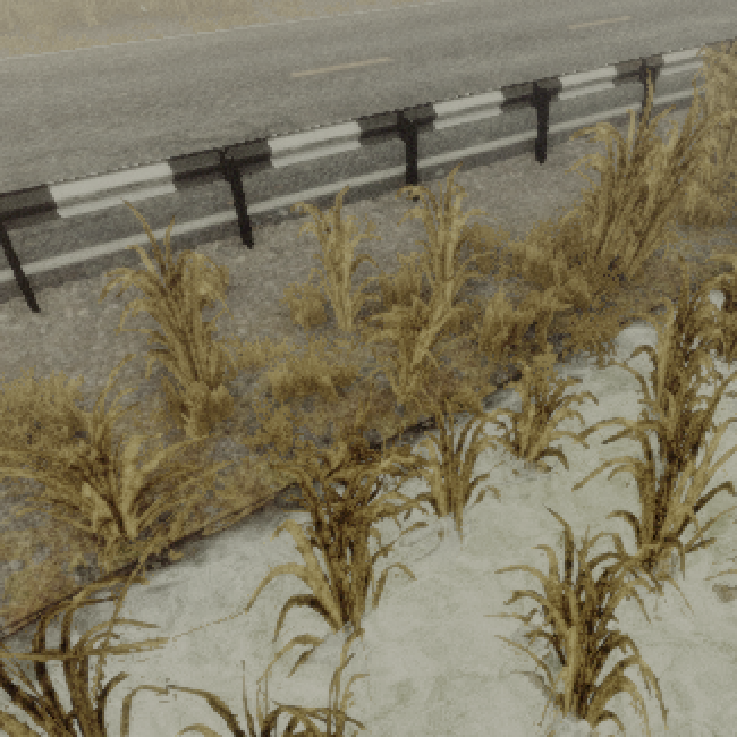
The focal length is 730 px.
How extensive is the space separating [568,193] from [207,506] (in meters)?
5.84

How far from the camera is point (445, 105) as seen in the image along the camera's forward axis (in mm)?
8638

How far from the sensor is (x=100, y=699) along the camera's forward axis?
12.2 feet

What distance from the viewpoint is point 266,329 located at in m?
6.65

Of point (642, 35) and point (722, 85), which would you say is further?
point (642, 35)

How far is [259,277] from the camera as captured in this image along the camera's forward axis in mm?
7408

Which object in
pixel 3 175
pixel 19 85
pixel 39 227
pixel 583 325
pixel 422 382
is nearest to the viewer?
pixel 422 382

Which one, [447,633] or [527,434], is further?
[527,434]

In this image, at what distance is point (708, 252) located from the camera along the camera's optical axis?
7523mm

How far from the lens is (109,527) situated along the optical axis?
15.3ft

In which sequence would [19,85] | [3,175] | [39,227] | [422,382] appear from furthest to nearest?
[19,85] > [3,175] > [39,227] > [422,382]

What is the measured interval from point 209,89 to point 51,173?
3.15 m

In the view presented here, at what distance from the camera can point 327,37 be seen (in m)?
13.8

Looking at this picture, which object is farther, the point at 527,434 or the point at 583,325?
the point at 583,325

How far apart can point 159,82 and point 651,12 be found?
33.1 feet

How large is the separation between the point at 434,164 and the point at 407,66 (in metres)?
3.71

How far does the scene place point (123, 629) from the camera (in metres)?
4.73

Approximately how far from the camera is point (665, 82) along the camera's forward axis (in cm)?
1156

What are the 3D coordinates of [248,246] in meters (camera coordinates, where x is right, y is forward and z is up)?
(-1.12, 7.81, 1.18)

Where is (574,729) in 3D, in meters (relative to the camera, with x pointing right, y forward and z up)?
(1.17, 3.78, -2.04)

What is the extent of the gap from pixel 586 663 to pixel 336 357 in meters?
3.48

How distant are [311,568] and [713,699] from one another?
108 inches

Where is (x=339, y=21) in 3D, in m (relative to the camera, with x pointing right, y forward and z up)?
(-0.38, 15.01, 6.55)
